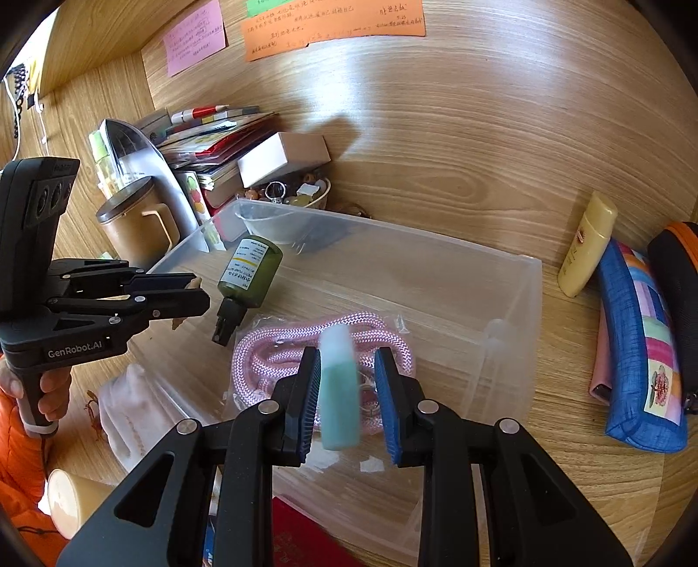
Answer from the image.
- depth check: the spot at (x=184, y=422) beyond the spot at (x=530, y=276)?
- No.
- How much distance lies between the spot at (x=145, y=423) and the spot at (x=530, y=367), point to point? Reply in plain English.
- The spot at (x=145, y=423) and the spot at (x=530, y=367) sit about 7.9 inches from each other.
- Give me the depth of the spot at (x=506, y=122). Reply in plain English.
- The depth of the spot at (x=506, y=122) is 6.7 inches.
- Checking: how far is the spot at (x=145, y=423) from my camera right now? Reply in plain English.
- The distance between the lens and the spot at (x=145, y=423) is 4.4 inches.
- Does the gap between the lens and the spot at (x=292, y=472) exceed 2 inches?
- Yes.
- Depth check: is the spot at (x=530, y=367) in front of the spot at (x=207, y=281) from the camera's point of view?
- Yes.
